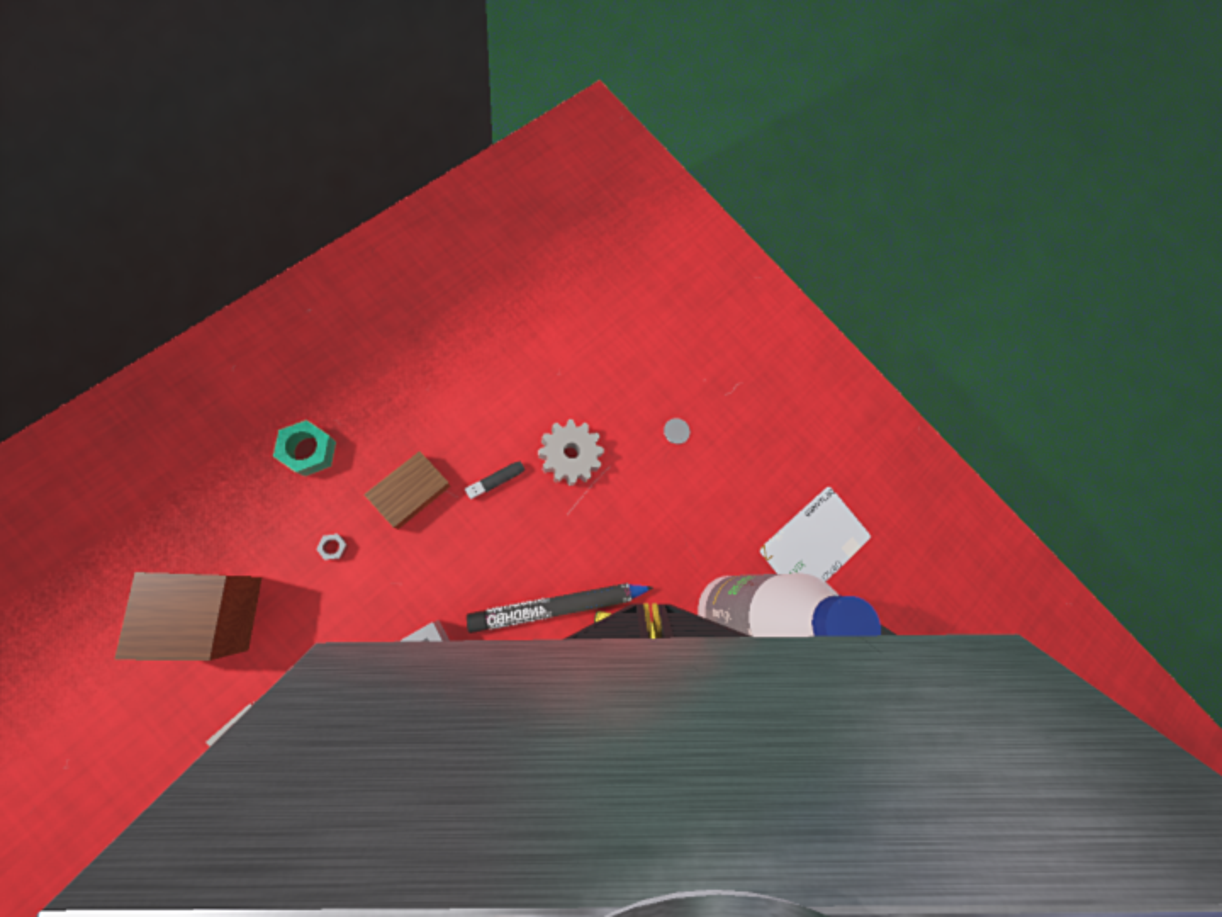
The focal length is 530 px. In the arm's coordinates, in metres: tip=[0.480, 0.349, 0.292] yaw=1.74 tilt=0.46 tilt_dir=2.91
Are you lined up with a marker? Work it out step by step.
Marker: at (552, 607)
Spot straight below the gripper: (575, 595)
Gap right in the picture ~ -0.016 m
Gap up in the picture ~ -0.007 m
Picture right, in the arm's axes = (cos(yaw), sin(yaw)) = (cos(1.74), sin(1.74)) = (-0.168, 0.986)
Picture up, in the arm's axes = (-sin(yaw), cos(yaw)) = (-0.986, -0.168)
Move = gap right * picture right + gap up * picture up = -0.016 * (-0.168, 0.986) + (-0.007) * (-0.986, -0.168) = (0.010, -0.015) m
Goal = tip + move = (0.480, 0.349) + (0.010, -0.015) = (0.490, 0.334) m
Distance to move = sqrt(0.010**2 + (-0.015)**2) = 0.018 m
Lined up (within 0.02 m)? 0.018 < 0.02, so yes
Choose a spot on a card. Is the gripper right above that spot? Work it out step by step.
Card: at (817, 539)
Spot straight below the gripper: (575, 595)
Gap right in the picture ~ 0.200 m
Gap up in the picture ~ 0.042 m
Picture right, in the arm's axes = (cos(yaw), sin(yaw)) = (cos(1.74), sin(1.74)) = (-0.168, 0.986)
Picture up, in the arm's axes = (-sin(yaw), cos(yaw)) = (-0.986, -0.168)
Move = gap right * picture right + gap up * picture up = 0.200 * (-0.168, 0.986) + 0.042 * (-0.986, -0.168) = (-0.075, 0.190) m
Goal = tip + move = (0.480, 0.349) + (-0.075, 0.190) = (0.405, 0.539) m
Distance to move = sqrt((-0.075)**2 + 0.190**2) = 0.204 m
Lined up (within 0.02 m)? 0.204 >= 0.02, so no
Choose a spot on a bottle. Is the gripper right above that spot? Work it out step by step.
Bottle: at (786, 607)
Spot straight below the gripper: (575, 595)
Gap right in the picture ~ 0.105 m
Gap up in the picture ~ -0.005 m
Picture right, in the arm's axes = (cos(yaw), sin(yaw)) = (cos(1.74), sin(1.74)) = (-0.168, 0.986)
Picture up, in the arm's axes = (-sin(yaw), cos(yaw)) = (-0.986, -0.168)
Move = gap right * picture right + gap up * picture up = 0.105 * (-0.168, 0.986) + (-0.005) * (-0.986, -0.168) = (-0.013, 0.104) m
Goal = tip + move = (0.480, 0.349) + (-0.013, 0.104) = (0.467, 0.453) m
Distance to move = sqrt((-0.013)**2 + 0.104**2) = 0.105 m
Lined up (within 0.02 m)? 0.105 >= 0.02, so no
